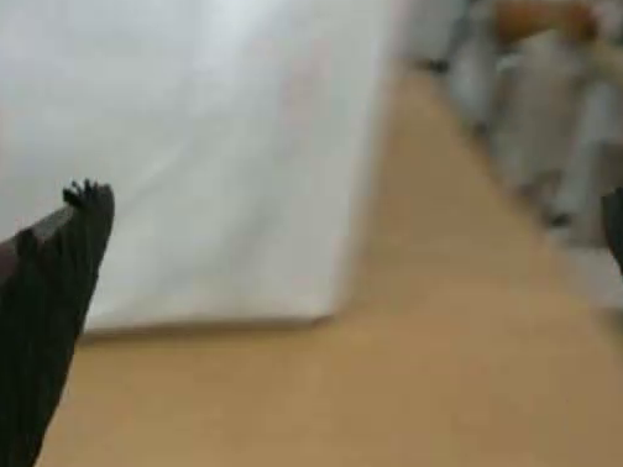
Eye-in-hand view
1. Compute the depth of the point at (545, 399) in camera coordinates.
about 39 centimetres
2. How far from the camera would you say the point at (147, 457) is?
about 29 centimetres
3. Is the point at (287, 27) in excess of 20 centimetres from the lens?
yes
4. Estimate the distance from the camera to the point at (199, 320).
about 34 centimetres
